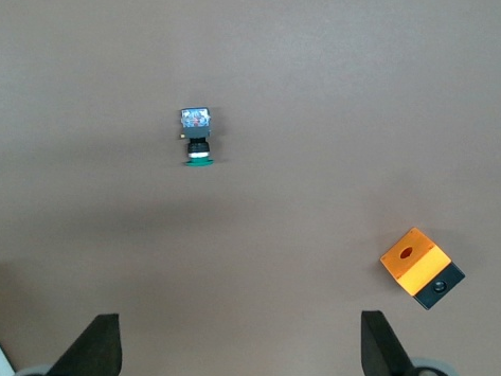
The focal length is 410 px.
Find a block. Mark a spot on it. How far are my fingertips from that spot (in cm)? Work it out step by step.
Where the fingertips would meet: pixel (241, 319), depth ≈ 16.4 cm
Block: pixel (419, 266), depth ≈ 54.4 cm
Forward = object depth - fingertip depth = 54.4 - 16.4 = 38.0 cm
Right of the fingertips ≈ 21.3 cm
Down from the fingertips ≈ 6.9 cm
Distance = √(forward² + right² + down²) = √(38.0² + 21.3² + 6.9²) = 44.1 cm
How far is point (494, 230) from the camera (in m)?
0.621
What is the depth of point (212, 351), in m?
0.638
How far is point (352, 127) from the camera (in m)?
0.579
